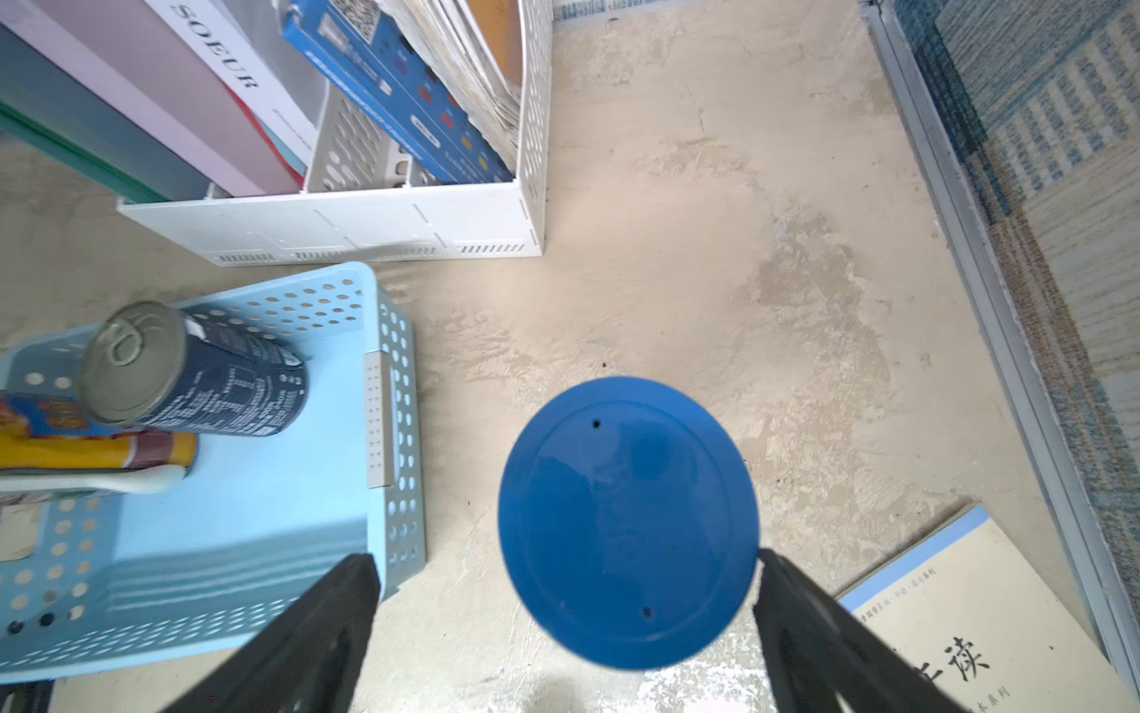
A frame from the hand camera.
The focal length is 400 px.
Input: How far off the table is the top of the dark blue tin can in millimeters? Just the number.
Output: 110
